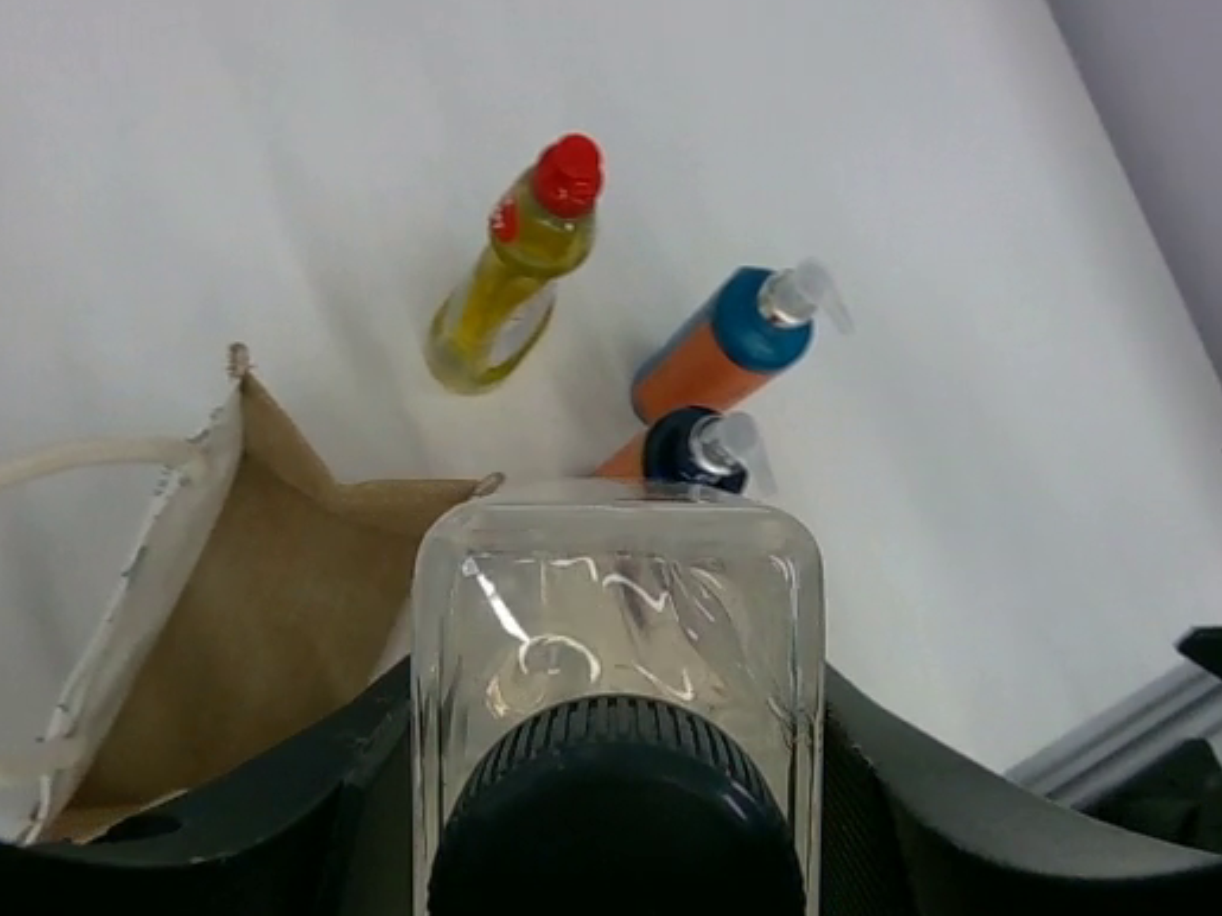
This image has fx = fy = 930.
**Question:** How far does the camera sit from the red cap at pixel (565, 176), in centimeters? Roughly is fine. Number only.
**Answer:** 38

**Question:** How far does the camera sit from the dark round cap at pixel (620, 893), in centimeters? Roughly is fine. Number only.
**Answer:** 9

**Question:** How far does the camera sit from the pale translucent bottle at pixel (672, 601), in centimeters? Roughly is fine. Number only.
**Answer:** 12

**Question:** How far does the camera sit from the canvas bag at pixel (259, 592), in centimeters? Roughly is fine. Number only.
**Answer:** 50

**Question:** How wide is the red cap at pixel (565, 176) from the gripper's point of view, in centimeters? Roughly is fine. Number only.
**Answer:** 3

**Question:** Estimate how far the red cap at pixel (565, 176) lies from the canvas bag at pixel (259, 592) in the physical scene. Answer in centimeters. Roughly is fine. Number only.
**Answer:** 28

